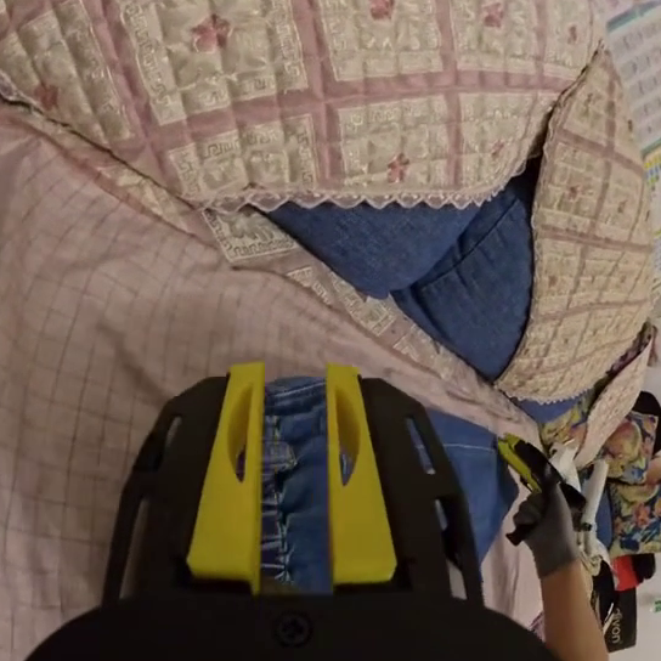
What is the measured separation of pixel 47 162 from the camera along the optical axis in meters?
0.319

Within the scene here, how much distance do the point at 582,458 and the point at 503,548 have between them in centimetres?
207.5

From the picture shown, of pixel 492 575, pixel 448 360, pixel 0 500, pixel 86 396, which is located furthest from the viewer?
pixel 448 360

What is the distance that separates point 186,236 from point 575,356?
1453mm

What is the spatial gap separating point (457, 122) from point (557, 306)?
0.714m

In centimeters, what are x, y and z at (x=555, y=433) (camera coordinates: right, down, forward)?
(146.7, 61.3, 188.4)

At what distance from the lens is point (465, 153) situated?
1.935ft

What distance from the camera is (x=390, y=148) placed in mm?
528

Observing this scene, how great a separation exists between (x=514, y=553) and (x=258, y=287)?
1.197 m

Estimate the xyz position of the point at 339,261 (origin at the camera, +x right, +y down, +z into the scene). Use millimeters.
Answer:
(21, -146, 725)

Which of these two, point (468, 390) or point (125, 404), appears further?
point (468, 390)

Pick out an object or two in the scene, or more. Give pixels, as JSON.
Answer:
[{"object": "quilted floral cover", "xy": [258, 5]}]

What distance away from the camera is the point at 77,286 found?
0.318m

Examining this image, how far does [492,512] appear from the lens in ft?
2.722

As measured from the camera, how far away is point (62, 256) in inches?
12.37

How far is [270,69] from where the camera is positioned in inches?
15.50

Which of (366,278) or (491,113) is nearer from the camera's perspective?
(491,113)

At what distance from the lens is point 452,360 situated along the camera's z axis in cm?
112.8
